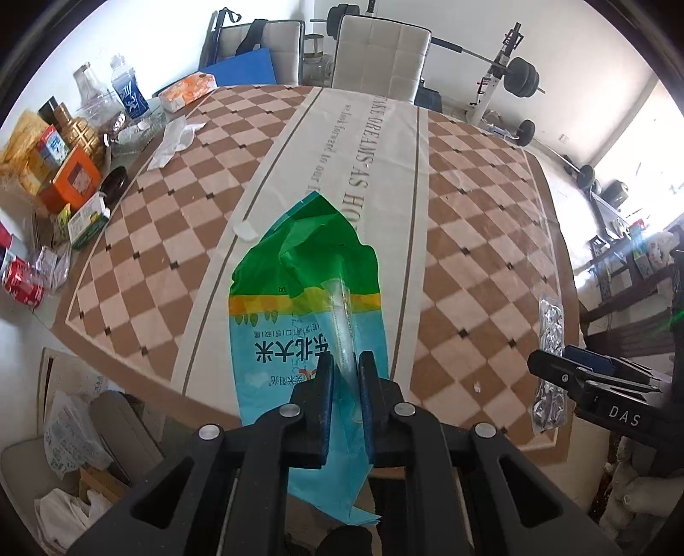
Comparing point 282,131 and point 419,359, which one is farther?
point 282,131

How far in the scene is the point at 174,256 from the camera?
31.7cm

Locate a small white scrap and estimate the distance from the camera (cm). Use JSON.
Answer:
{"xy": [245, 231], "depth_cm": 33.9}

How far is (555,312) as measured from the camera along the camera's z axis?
0.339 m

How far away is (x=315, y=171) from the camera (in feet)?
1.265

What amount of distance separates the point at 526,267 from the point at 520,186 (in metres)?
0.210

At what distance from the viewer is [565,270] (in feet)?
1.224

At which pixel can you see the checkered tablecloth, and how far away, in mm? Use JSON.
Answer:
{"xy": [470, 205], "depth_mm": 391}

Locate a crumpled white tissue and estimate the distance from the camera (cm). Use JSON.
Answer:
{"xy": [175, 141], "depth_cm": 38.8}

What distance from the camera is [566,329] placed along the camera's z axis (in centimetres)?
32.9

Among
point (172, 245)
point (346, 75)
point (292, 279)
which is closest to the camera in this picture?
point (292, 279)

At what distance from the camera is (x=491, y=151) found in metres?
0.465

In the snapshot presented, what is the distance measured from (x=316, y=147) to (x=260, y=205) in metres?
0.153

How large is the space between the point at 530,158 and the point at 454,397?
61.9 centimetres

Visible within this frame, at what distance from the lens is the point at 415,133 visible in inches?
17.67

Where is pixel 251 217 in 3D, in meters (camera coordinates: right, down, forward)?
(-0.134, -0.105, 0.347)

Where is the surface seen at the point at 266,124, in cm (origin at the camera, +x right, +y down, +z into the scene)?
(-15.6, -33.2, 42.8)

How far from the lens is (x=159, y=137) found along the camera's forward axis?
1.313 feet

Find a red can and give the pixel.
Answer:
[24, 285]

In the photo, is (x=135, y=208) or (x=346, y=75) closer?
(x=135, y=208)

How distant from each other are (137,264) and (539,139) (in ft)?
10.294
